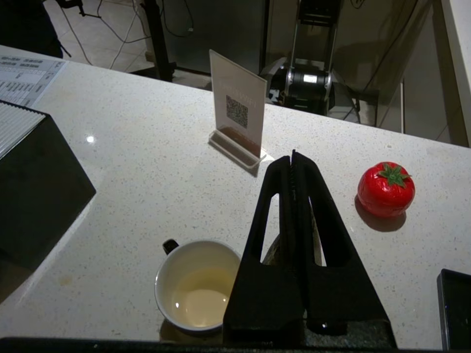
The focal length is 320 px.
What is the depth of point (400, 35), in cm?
152.1
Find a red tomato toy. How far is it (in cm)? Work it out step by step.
Position in the image: (385, 185)
Endpoints: (361, 177), (411, 202)
Apparent size = √((411 - 361)² + (202 - 177)²) = 56 px
Physical size ≈ 7.4 cm
Distance = focal length × physical size / apparent size = 320 × 7.4 / 56 = 42.3 cm
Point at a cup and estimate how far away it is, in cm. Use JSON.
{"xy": [197, 270], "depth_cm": 35.9}
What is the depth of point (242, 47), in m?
1.583
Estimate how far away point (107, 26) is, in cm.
226.0
